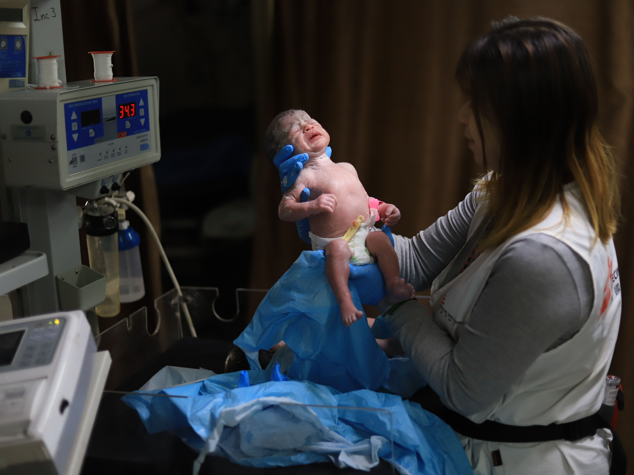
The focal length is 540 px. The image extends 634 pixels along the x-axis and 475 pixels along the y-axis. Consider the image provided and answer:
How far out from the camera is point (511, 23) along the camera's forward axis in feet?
3.21

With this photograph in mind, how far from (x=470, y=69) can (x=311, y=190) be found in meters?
0.45

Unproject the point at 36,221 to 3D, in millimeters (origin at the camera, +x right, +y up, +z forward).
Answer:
(-673, 39, 1320)

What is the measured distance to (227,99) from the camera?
208cm

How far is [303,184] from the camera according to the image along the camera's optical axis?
4.11 ft

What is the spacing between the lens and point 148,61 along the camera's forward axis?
2.10 meters

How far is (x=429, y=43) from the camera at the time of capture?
73.1 inches

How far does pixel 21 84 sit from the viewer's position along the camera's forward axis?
4.09ft

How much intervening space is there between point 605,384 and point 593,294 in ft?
1.21

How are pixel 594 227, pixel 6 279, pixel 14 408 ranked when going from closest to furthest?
pixel 14 408
pixel 594 227
pixel 6 279

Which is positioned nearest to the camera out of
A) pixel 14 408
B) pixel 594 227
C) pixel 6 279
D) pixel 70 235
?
pixel 14 408

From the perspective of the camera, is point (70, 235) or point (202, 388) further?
point (70, 235)

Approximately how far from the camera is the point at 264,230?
2.13 metres

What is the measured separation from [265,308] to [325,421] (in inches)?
12.1

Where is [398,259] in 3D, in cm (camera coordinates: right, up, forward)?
(19, -5, 126)

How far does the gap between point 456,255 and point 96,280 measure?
0.92 metres

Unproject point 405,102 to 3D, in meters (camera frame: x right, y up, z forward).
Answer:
(0.32, 0.48, 1.93)

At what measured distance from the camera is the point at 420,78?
1903mm

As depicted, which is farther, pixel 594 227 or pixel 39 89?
pixel 39 89

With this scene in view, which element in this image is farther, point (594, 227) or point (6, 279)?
point (6, 279)

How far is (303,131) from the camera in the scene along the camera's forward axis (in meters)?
1.29

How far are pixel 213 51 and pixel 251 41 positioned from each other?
151 millimetres

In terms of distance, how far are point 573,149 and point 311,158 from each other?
581mm
